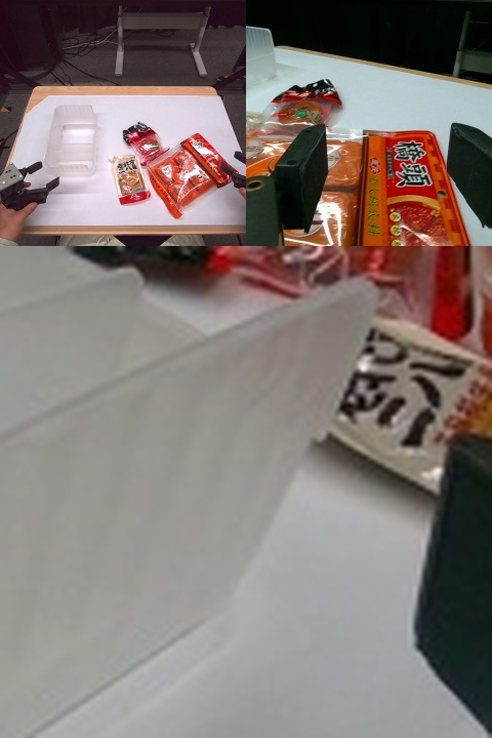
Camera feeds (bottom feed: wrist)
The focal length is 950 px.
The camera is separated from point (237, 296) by 36.7 centimeters.
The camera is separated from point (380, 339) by 33.1 centimeters.
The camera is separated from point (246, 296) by 36.9 centimeters.
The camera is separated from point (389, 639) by 24.0 centimeters.
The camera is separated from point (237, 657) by 22.1 centimeters.
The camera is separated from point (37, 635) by 15.4 centimeters.
